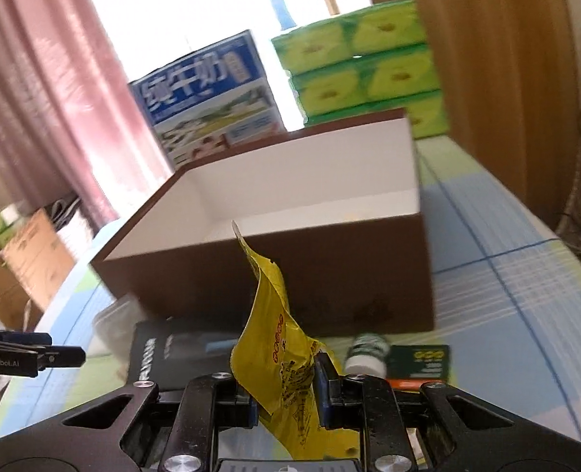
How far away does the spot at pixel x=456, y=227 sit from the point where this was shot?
~386 millimetres
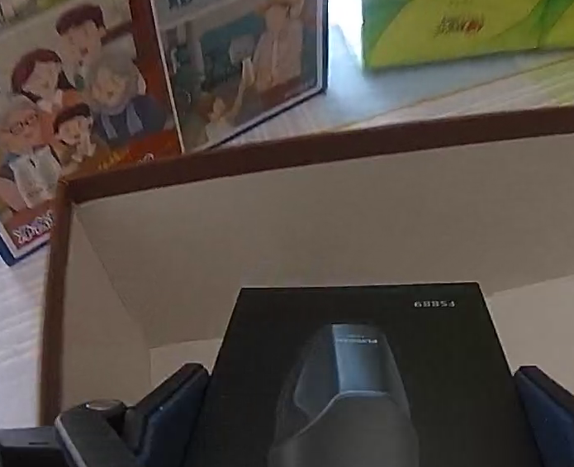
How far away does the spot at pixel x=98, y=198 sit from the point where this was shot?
~202 millimetres
